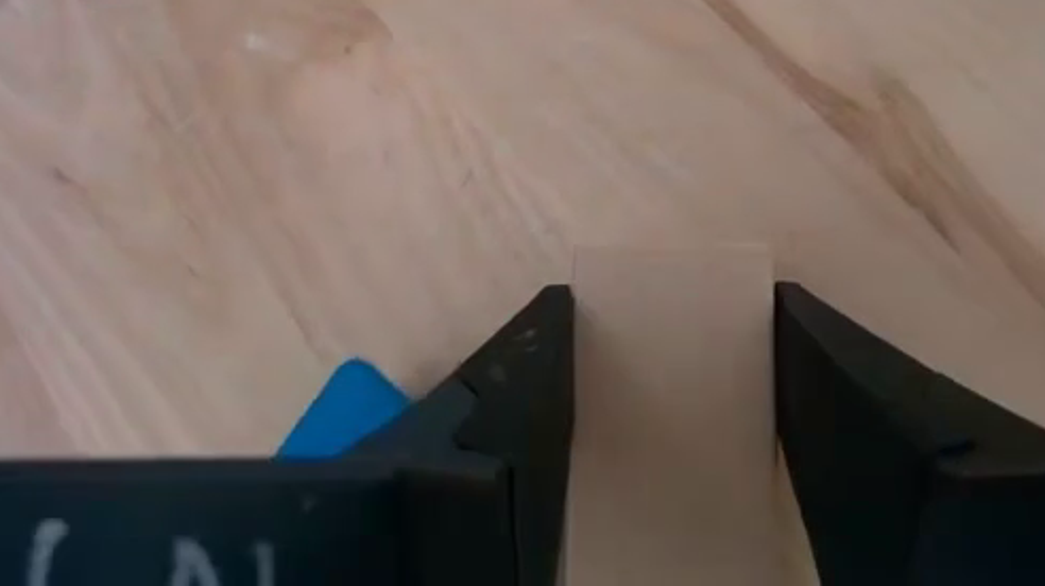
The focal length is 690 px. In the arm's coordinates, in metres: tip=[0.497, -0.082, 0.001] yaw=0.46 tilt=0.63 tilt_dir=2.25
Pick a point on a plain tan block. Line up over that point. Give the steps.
Plain tan block: at (674, 351)
Going straight down, the gripper lands at: (666, 330)
Gap right in the image ≈ 0.002 m
Gap up in the image ≈ -0.003 m
Image right, in the arm's axes = (cos(yaw), sin(yaw)) = (cos(0.46), sin(0.46)) = (0.896, 0.444)
Image up, in the arm's axes = (-sin(yaw), cos(yaw)) = (-0.444, 0.896)
Move = gap right × image right + gap up × image up = 0.002 × (0.896, 0.444) + (-0.003) × (-0.444, 0.896) = (0.003, -0.002) m
Target = tip + move = (0.497, -0.082) + (0.003, -0.002) = (0.500, -0.084) m
Length of the move = √(0.003² + (-0.002)²) = 0.004 m
Lined up before moving (within 0.02 m)? 0.004 < 0.02, so yes
